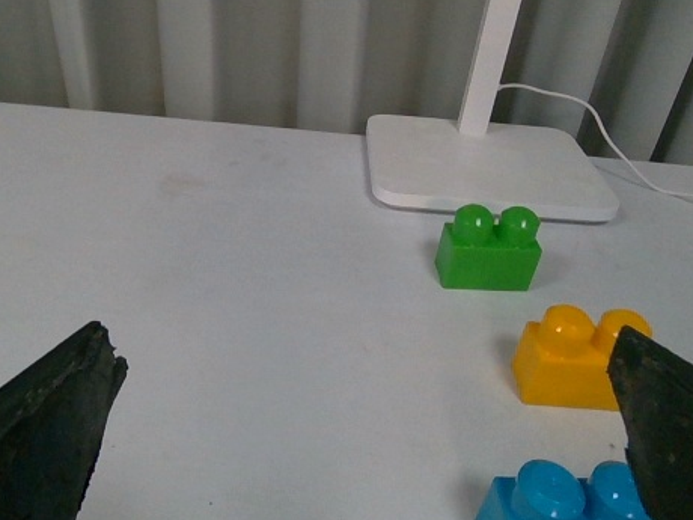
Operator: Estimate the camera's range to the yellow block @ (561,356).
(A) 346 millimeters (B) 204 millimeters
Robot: (A) 346 millimeters
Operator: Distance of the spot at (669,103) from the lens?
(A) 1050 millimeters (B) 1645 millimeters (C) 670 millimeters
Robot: (C) 670 millimeters
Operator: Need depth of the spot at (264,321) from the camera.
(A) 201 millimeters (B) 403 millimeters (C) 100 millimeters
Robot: (B) 403 millimeters
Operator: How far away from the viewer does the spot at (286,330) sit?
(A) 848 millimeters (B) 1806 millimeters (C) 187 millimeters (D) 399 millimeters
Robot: (D) 399 millimeters
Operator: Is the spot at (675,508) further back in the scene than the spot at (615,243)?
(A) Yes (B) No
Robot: (B) No
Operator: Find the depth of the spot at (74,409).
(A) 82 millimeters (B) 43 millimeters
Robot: (A) 82 millimeters
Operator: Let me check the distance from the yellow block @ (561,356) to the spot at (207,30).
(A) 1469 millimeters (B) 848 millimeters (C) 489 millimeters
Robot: (C) 489 millimeters
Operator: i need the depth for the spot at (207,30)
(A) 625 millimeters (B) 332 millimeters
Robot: (A) 625 millimeters
